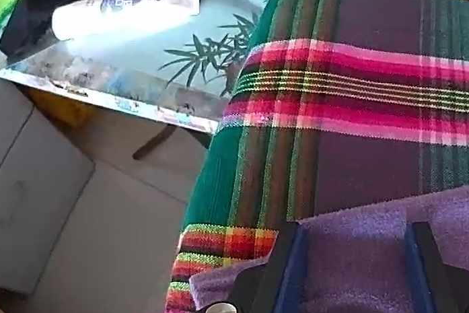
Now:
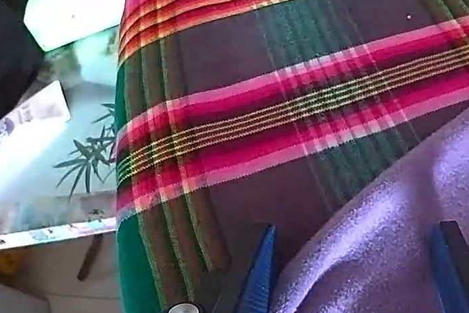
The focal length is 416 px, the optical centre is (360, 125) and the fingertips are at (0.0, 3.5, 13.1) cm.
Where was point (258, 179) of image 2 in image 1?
[368, 143]
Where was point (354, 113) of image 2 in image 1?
out of view
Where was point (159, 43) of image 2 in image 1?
out of view
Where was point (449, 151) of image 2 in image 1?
out of view
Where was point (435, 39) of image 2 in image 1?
out of view
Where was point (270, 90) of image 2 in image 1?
[410, 70]
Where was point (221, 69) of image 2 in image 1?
[371, 32]
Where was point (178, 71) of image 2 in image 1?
[332, 16]
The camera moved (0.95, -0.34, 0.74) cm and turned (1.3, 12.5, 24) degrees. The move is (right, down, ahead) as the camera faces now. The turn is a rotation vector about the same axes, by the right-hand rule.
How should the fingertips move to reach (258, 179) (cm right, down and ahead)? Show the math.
In image 1: (368, 143)
Lens distortion: too large to triangulate
Depth by eye: about 13.6 cm
Right of the camera = (x - centre x) * depth / focal length = (258 - 360) * 13.6 / 416 = -3.3 cm
Down from the camera = (y - centre y) * depth / focal length = (179 - 125) * 13.6 / 416 = 1.8 cm
Offset = (right, down, depth) - fingertips = (-3.3, 1.8, 13.6) - (0.0, 3.5, 13.1) = (-3.3, -1.7, 0.5) cm
Would closing now pinch that exact spot? maybe
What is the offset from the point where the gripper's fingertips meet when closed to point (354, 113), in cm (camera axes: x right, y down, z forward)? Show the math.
In image 1: out of view, so can't triangulate
Depth by eye: about 15.0 cm
Right of the camera = (x - centre x) * depth / focal length = (354 - 360) * 15.0 / 416 = -0.2 cm
Down from the camera = (y - centre y) * depth / focal length = (113 - 125) * 15.0 / 416 = -0.4 cm
Offset = (right, down, depth) - fingertips = (-0.2, -0.4, 15.0) - (0.0, 3.5, 13.1) = (-0.2, -3.9, 1.9) cm
Would closing now pinch that exact spot? no
